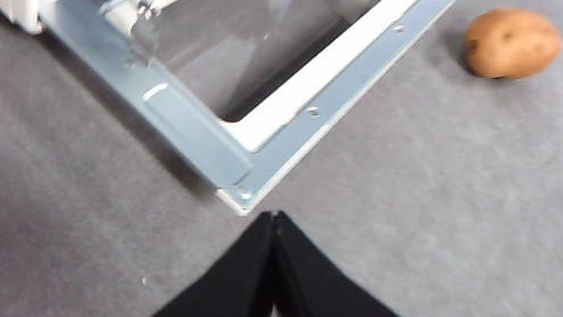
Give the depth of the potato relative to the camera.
approx. 44.5 cm
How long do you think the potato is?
approx. 8.7 cm
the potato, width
approx. 6.0 cm
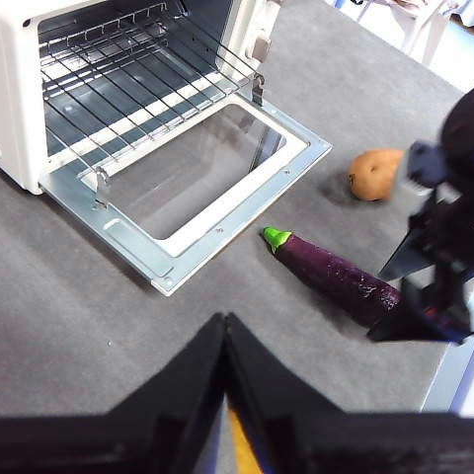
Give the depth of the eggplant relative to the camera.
approx. 43.6 cm
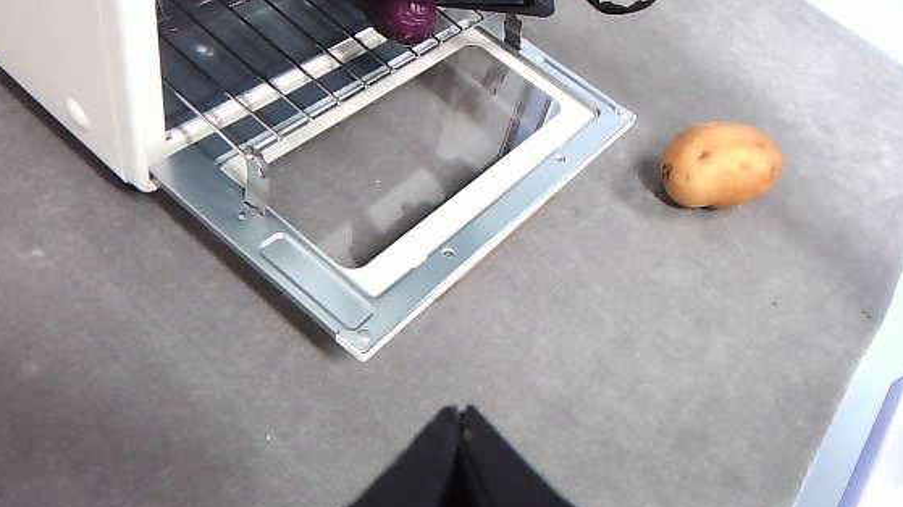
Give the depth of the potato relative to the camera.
approx. 52.4 cm
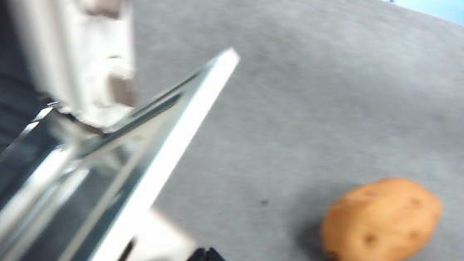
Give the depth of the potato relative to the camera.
approx. 26.0 cm
